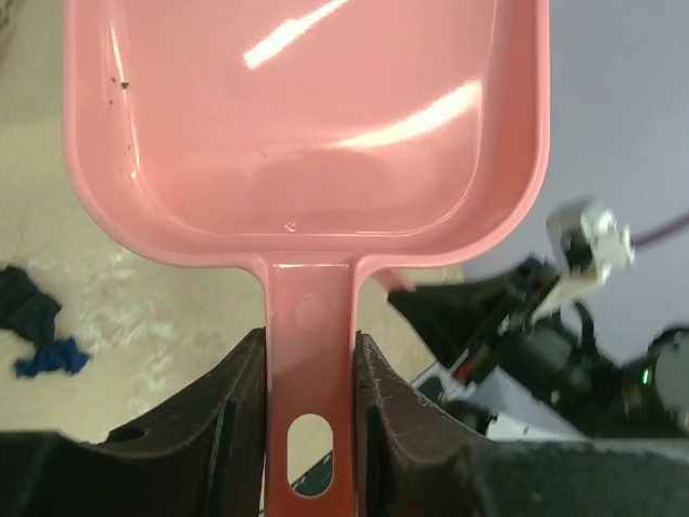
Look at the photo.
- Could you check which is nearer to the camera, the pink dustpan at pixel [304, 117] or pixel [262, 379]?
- Pixel [262, 379] is closer to the camera.
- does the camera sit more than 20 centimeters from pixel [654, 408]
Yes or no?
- Yes
